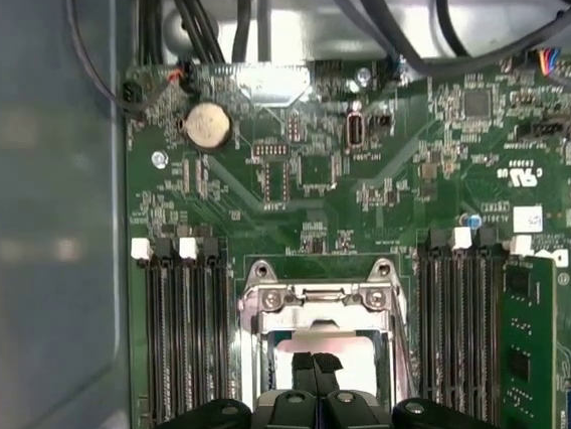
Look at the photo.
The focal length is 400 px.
How far back from the lens is the green motherboard at (303, 182)? Roughly is fine.
Answer:
It's 18cm away.
Tell me the distance from the viewpoint to the spot at pixel (242, 353). Roughly is fine.
Answer:
18cm or so.
What is the distance between the camera and the silver cpu cover at (313, 299)? Roughly is fine.
Answer:
I'd estimate 18cm.
Given 10cm, is the spot at pixel (217, 188) nearer the camera than that? (yes/no)
Answer:
no
The silver cpu cover at (313, 299) is how far from the spot at pixel (242, 353)? Roughly is fine.
Answer:
4cm or so.
what is distance of the spot at pixel (169, 145) to the camera
Roughly is fine.
Answer:
Approximately 19cm.
